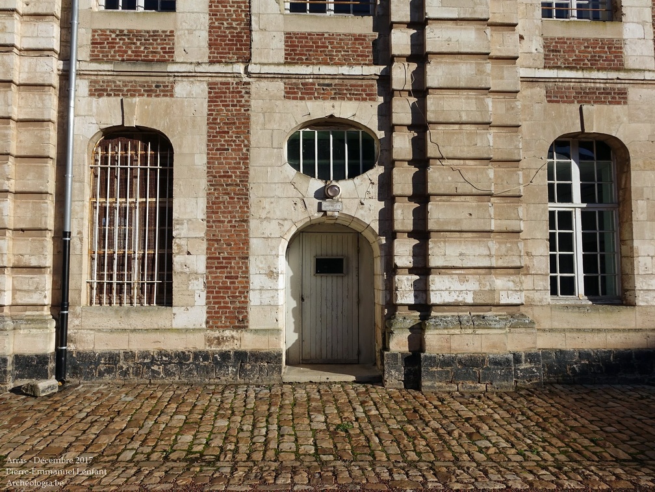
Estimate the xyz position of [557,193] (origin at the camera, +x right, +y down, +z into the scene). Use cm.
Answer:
(381, -87, 707)

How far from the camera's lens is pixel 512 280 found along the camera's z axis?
20.8 ft

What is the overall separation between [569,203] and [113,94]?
7.48 meters

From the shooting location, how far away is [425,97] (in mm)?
6480

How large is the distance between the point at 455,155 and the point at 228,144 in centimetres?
344

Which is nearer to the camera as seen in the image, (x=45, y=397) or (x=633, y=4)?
(x=45, y=397)

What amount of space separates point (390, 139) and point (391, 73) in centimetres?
101

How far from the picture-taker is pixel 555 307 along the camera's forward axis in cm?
664

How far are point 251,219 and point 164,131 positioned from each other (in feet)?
6.24

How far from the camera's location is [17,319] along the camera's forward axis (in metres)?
6.12

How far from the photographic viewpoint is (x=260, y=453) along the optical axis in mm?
4211

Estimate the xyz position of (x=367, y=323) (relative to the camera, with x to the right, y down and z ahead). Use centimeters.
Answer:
(68, 131, 726)

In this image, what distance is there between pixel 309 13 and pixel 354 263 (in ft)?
13.6

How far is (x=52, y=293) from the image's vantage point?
6.34 meters

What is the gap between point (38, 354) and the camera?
608cm

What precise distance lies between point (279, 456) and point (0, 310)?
15.7ft

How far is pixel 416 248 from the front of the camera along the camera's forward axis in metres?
6.38

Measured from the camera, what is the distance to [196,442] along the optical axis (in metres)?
4.42

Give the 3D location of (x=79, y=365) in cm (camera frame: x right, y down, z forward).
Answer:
(-361, 174, 620)

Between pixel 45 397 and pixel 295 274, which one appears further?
pixel 295 274
